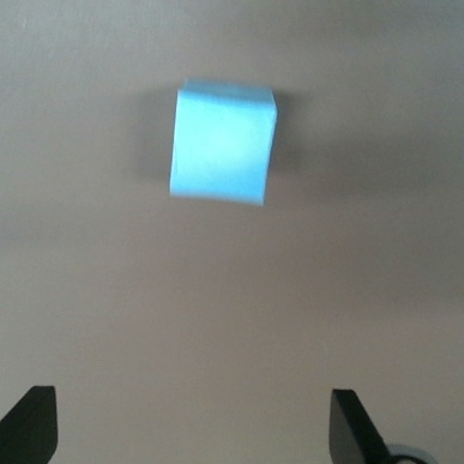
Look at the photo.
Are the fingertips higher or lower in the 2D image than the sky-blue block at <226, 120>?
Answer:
Lower
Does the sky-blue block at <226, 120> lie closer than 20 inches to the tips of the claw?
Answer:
Yes
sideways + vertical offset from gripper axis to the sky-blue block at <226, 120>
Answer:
0.5 inches right / 4.8 inches up
